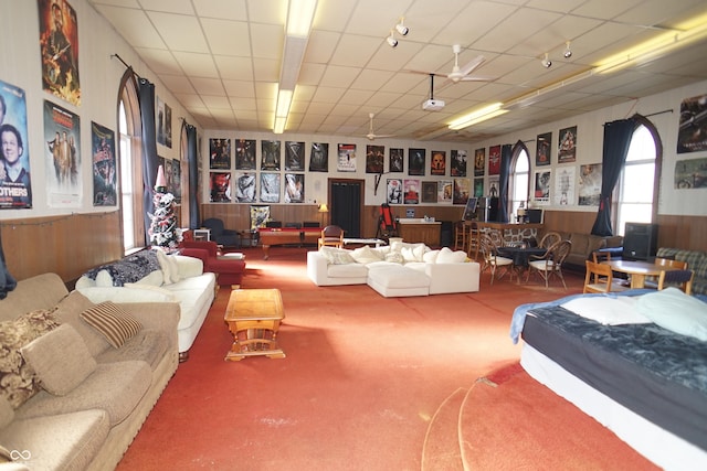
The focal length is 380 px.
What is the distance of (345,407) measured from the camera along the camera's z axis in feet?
10.2

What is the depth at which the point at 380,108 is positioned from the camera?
9375 mm

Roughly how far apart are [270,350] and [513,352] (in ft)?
8.80

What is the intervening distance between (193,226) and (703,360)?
33.3ft

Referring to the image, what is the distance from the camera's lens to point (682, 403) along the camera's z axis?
218 cm

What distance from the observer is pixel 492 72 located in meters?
6.71

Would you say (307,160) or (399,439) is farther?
(307,160)

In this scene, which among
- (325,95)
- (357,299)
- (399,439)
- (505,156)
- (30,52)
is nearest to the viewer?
(399,439)

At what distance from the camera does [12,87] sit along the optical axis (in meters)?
3.04

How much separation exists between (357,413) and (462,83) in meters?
6.32

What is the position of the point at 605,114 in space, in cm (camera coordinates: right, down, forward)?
(579, -279, 883)

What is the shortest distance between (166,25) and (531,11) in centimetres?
461

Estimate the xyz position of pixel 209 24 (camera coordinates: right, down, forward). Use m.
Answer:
(-1.88, -2.75, 5.02)

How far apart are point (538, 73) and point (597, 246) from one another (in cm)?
424

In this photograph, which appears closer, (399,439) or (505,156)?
(399,439)

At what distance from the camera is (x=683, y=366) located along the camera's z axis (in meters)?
2.40

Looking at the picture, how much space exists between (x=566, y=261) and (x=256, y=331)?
796cm

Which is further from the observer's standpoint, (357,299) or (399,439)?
(357,299)

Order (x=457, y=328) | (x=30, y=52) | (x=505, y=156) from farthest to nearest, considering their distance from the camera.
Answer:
(x=505, y=156), (x=457, y=328), (x=30, y=52)

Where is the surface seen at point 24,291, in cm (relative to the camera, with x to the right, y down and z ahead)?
(-237, 41, 278)

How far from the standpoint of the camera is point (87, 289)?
3.77 metres

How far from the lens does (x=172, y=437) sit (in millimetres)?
2670

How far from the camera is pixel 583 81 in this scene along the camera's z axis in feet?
22.2
